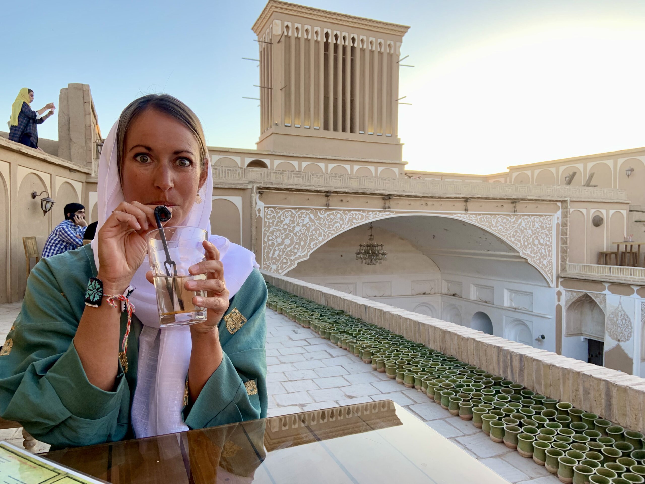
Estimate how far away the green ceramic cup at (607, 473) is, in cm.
182.6
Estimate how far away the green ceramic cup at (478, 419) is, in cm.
249.8
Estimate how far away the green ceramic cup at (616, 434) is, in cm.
214.5
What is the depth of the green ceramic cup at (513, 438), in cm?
226.2
